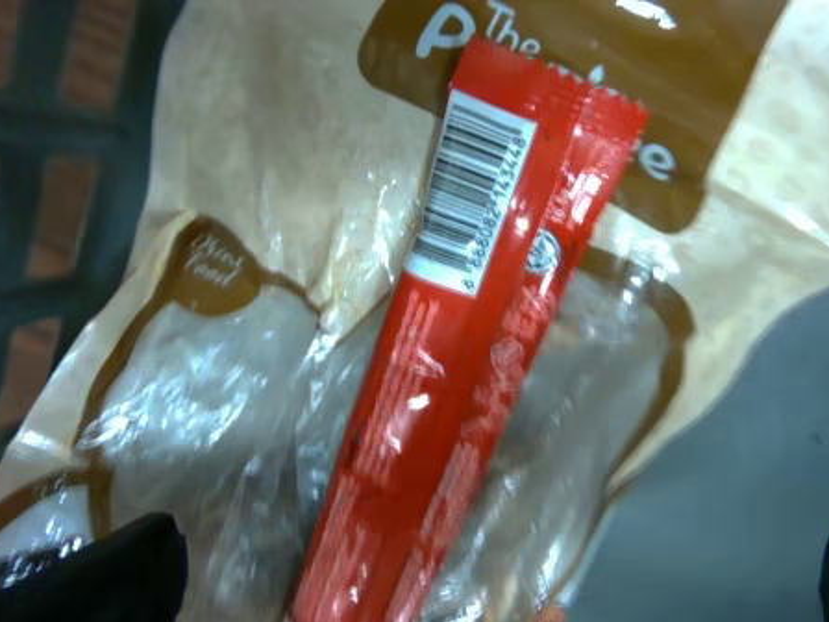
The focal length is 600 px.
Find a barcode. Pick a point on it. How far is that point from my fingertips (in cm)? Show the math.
Where the fingertips would meet: pixel (487, 547), depth ≈ 9.5 cm
Barcode: pixel (487, 136), depth ≈ 11.5 cm
Ahead = object depth − fingertip depth = 11.5 − 9.5 = 2.0 cm
Right of the fingertips ≈ 0.0 cm
Down from the fingertips ≈ -7.2 cm
Total distance = √(ahead² + right² + down²) = √(2.0² + 0.0² + (-7.2)²) = 7.5 cm
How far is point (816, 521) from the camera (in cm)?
15.8
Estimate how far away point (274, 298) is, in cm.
13.2
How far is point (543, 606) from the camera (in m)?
0.149
